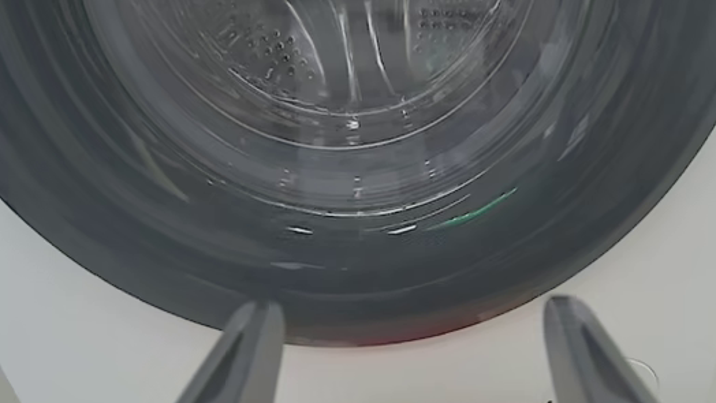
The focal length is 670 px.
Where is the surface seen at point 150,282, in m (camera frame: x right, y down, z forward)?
(-0.126, 0.051, 0.419)

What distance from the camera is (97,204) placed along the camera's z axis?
1.311 feet

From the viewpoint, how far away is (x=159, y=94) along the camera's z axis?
419 millimetres

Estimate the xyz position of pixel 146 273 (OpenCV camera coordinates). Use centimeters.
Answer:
(-12.8, 4.6, 41.7)

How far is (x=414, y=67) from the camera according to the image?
433 millimetres

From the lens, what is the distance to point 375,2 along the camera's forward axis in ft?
1.359

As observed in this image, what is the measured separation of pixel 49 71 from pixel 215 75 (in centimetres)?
9.8

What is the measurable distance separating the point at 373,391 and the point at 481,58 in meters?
0.271

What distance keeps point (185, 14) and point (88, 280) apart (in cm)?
18.9

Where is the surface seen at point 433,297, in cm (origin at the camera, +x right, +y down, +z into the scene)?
(5.1, 6.4, 42.7)

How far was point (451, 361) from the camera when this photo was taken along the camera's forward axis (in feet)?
1.678

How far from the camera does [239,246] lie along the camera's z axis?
1.372 ft

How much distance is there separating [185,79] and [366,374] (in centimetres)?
25.7

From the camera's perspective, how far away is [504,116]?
0.427 m

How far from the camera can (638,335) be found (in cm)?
51.0

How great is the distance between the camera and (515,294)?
427 millimetres

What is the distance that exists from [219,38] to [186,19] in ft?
0.074

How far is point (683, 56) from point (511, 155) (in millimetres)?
113
